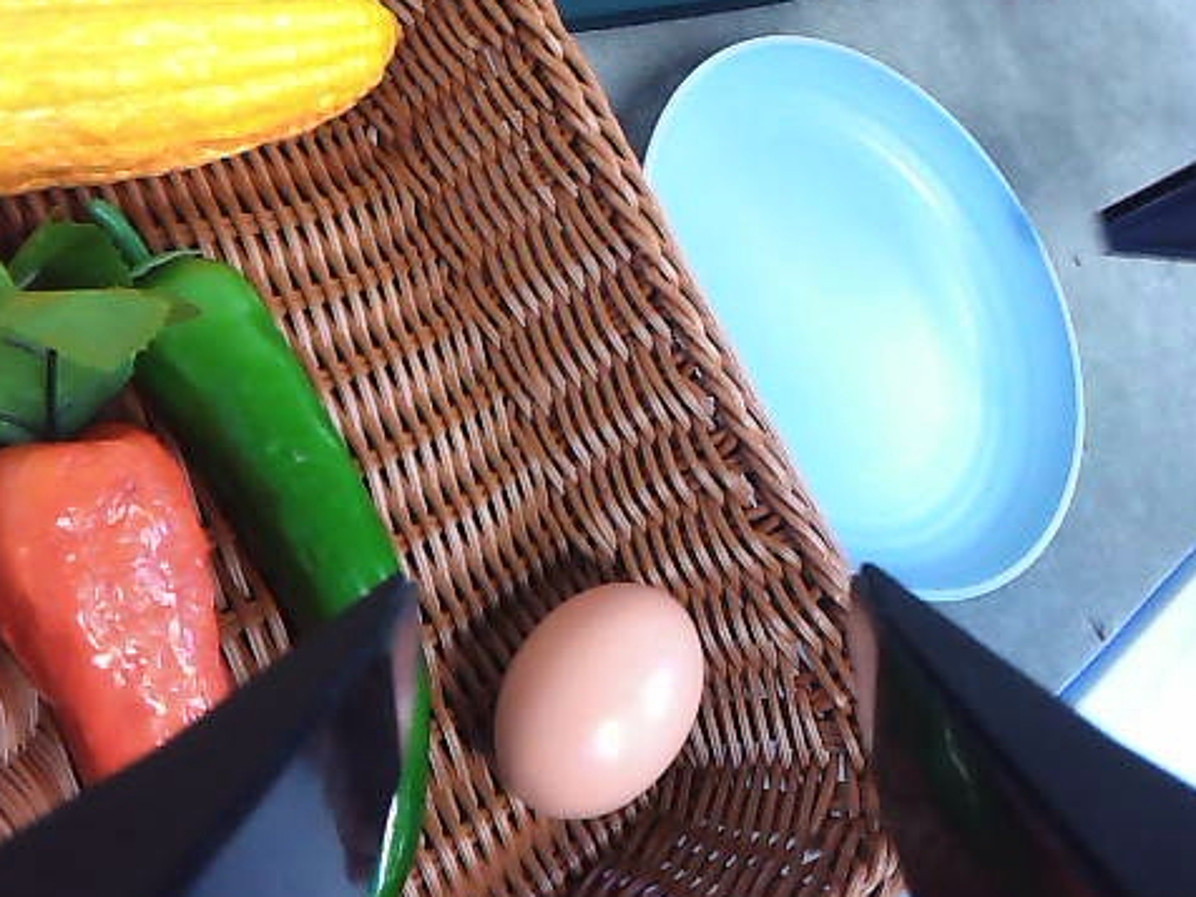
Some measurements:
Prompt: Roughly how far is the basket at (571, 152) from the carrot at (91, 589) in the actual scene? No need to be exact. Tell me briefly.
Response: distance from the basket to the carrot is roughly 151mm

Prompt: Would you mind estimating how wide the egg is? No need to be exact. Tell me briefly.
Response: The real-world width of the egg is close to 57mm.

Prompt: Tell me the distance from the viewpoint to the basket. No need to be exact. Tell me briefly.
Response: The z-distance from the camera to the basket is 295mm.

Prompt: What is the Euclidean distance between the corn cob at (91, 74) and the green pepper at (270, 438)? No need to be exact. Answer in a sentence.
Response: distance from the corn cob to the green pepper is roughly 81mm

